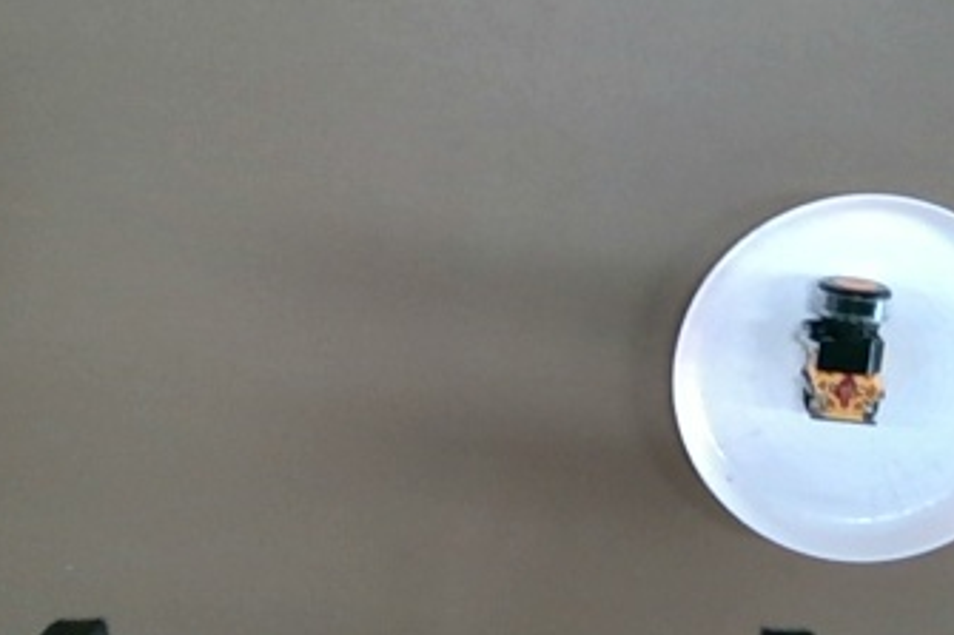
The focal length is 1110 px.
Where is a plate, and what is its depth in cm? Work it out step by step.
Location: (835, 491)
Edges: (865, 195), (865, 559)
Size in the image = 559 - 195 = 364 px
True size ≈ 18.8 cm
Depth = focal length · true size / size in the image = 1110 · 18.8 / 364 = 57.3 cm
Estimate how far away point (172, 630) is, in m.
0.620
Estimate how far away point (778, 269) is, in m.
0.548
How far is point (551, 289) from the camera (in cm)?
57.0
